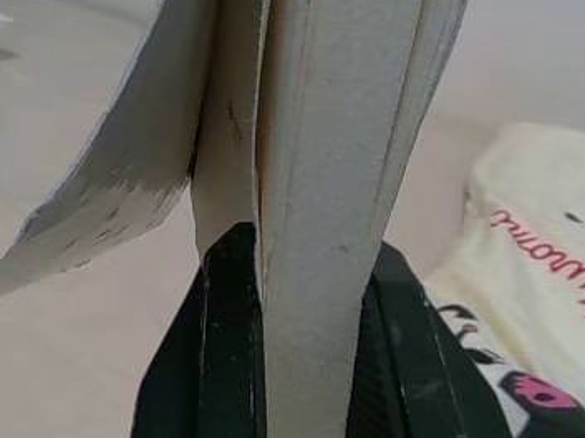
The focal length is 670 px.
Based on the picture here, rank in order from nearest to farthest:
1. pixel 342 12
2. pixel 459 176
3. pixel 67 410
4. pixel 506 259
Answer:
pixel 342 12 < pixel 67 410 < pixel 506 259 < pixel 459 176

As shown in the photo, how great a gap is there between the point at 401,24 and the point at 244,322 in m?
0.036

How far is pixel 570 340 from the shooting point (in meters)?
0.562

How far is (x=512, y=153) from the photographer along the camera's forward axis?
0.808 m

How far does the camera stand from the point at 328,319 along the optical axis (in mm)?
80

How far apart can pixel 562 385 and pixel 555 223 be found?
0.708ft

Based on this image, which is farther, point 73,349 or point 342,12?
point 73,349

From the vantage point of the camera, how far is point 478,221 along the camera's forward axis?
2.309 ft

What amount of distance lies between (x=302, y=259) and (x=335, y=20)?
26 millimetres

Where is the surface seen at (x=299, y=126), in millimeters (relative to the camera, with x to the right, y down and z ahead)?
(1, -10, 70)

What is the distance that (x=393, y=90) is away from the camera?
7.0cm

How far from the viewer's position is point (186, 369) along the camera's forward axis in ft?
0.236

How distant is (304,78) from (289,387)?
0.038m

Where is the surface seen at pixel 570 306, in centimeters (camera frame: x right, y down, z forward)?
(22.8, 7.0, 59.4)

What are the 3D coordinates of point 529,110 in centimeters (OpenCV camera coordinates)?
(30.3, -14.2, 89.9)

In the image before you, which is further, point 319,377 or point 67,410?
point 67,410

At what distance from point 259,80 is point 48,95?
34.25 inches

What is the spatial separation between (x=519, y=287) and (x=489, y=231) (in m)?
0.081

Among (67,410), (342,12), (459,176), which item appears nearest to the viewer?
(342,12)

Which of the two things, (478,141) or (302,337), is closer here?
(302,337)

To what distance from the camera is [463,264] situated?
63.1 centimetres

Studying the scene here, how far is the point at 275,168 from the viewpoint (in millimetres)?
72

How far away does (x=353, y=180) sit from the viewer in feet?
0.239
